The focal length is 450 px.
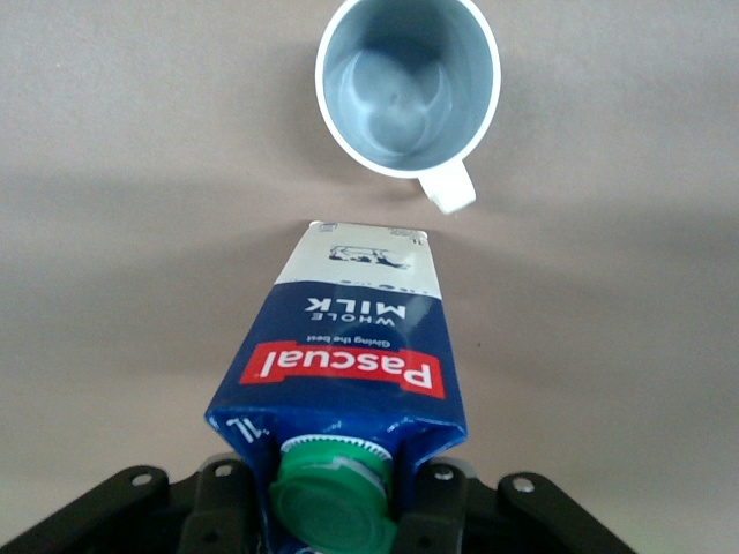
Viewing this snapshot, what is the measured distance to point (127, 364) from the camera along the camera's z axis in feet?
1.115

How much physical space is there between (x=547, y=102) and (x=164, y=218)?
10.47 inches

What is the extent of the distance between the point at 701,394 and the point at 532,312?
0.160 metres

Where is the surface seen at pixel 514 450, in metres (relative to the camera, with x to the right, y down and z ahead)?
(0.116, 0.139, 0.367)

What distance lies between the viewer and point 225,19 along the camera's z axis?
26.9cm

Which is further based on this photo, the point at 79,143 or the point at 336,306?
the point at 79,143

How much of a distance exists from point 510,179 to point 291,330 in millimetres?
217

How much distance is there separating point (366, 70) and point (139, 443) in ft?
1.093

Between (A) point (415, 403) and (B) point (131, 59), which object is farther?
(B) point (131, 59)

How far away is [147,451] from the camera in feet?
1.195

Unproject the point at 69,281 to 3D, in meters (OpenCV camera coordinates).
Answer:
(-0.218, -0.001, 0.319)

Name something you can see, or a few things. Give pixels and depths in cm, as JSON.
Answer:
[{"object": "green cap", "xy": [331, 499], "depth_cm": 10.6}]

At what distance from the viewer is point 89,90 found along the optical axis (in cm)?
28.1

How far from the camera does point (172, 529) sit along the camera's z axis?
10.5 centimetres

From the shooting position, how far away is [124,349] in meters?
0.336

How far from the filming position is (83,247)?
312mm

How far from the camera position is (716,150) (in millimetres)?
295

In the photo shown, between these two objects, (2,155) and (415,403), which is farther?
(2,155)
